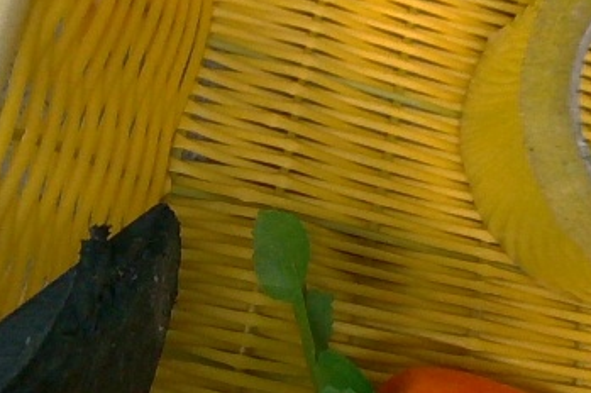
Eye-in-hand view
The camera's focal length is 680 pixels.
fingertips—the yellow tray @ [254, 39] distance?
about 128 millimetres

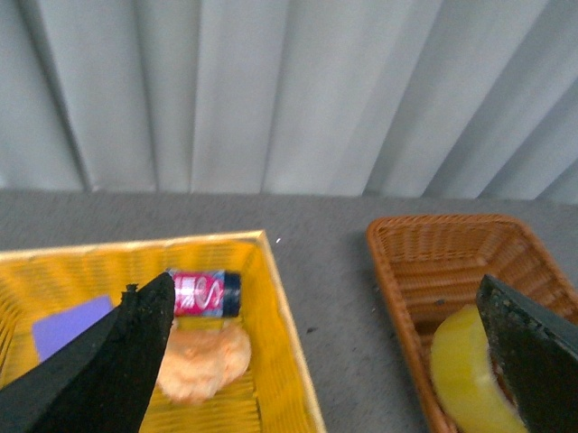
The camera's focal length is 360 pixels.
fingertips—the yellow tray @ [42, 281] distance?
about 347 millimetres

